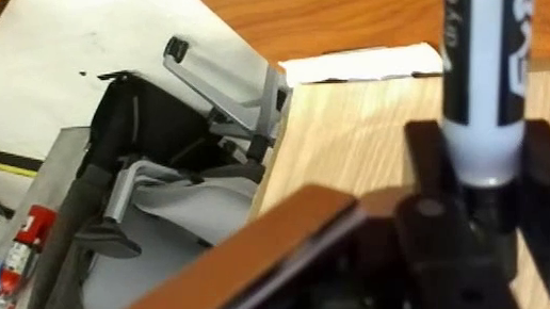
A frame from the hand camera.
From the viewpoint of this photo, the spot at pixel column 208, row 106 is 8.6ft away.
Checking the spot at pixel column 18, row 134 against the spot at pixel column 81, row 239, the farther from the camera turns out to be the spot at pixel column 18, row 134.
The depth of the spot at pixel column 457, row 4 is 0.4ft.
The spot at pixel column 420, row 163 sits 0.5ft from the camera.
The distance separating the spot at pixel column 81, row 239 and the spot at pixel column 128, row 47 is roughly 2.3ft.
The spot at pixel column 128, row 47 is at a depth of 8.0ft.
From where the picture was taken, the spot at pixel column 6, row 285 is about 9.6ft away.
